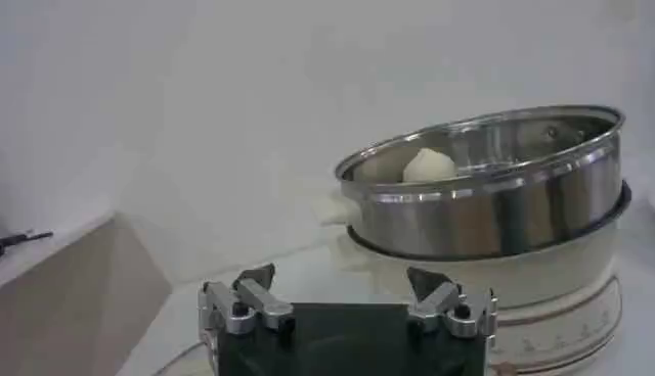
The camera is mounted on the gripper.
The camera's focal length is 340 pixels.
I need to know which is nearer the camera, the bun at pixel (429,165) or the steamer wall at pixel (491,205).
the steamer wall
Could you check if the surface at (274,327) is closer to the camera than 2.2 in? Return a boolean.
false
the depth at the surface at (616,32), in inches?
26.5 in
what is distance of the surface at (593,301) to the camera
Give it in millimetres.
300 mm
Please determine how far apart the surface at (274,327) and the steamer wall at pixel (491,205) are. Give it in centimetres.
19.7 cm
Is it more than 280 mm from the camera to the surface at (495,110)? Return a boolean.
true
